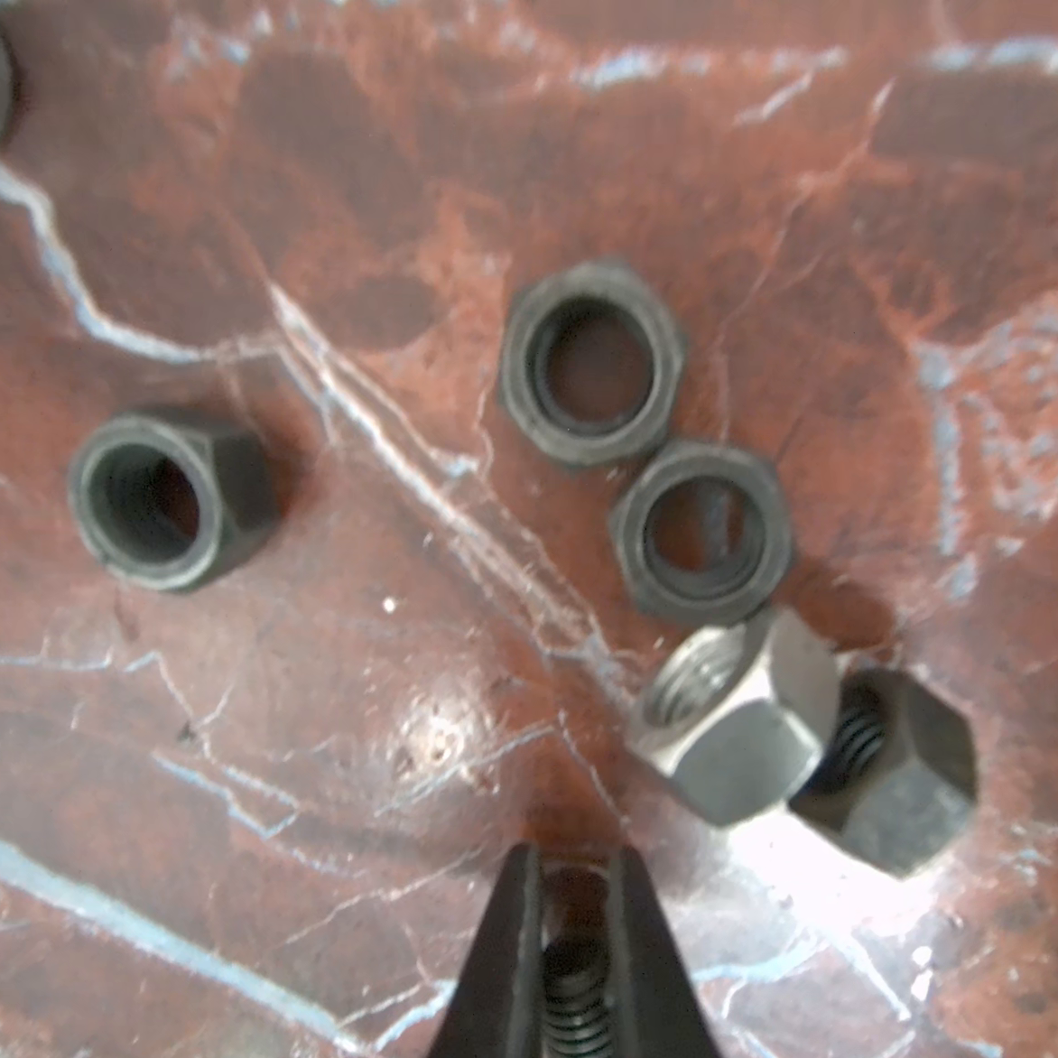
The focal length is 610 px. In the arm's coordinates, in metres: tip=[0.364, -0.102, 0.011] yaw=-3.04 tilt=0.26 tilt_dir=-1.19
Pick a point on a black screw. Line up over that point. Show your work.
Black screw: pixel (573, 995)
Going straight down, the gripper lands at: (583, 873)
Offset right in the picture ≈ -0.001 m
Offset up in the picture ≈ -0.013 m
Picture right, in the arm's axes = (cos(yaw), sin(yaw)) = (cos(-3.04), sin(-3.04)) = (-0.995, -0.101)
Picture up, in the arm's axes = (-sin(yaw), cos(yaw)) = (0.101, -0.995)
Move = offset right × picture right + offset up × picture up = -0.001 × (-0.995, -0.101) + (-0.013) × (0.101, -0.995) = (0.000, 0.013) m
Target = tip + move = (0.364, -0.102) + (0.000, 0.013) = (0.364, -0.089) m
Distance to move = √(0.000² + 0.013²) = 0.013 m
Lined up to begin with (within 0.02 m)? 0.013 < 0.02, so yes
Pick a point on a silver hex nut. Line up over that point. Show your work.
Silver hex nut: pixel (740, 724)
Going straight down, the gripper lands at: (583, 873)
Offset right in the picture ≈ 0.018 m
Offset up in the picture ≈ 0.038 m
Picture right, in the arm's axes = (cos(yaw), sin(yaw)) = (cos(-3.04), sin(-3.04)) = (-0.995, -0.101)
Picture up, in the arm's axes = (-sin(yaw), cos(yaw)) = (0.101, -0.995)
Move = offset right × picture right + offset up × picture up = 0.018 × (-0.995, -0.101) + 0.038 × (0.101, -0.995) = (-0.014, -0.040) m
Target = tip + move = (0.364, -0.102) + (-0.014, -0.040) = (0.350, -0.142) m
Distance to move = √((-0.014)² + (-0.040)²) = 0.042 m
Lined up to begin with (within 0.02 m)? 0.042 ≥ 0.02, so no
